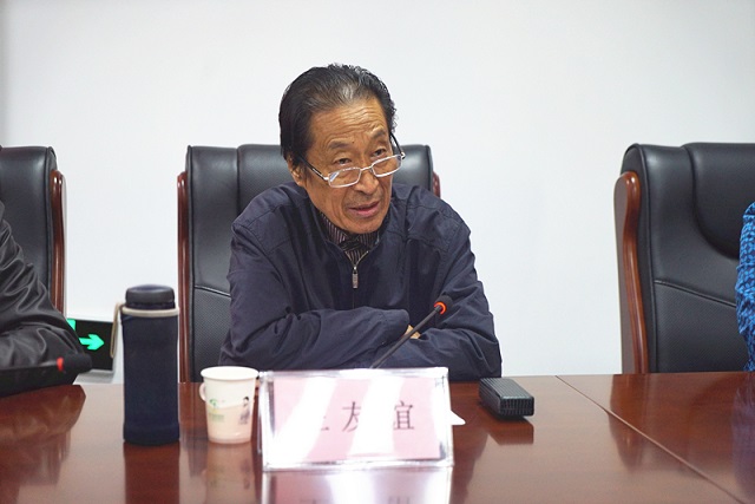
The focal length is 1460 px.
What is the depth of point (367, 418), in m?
1.677
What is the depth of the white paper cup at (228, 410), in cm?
180.6
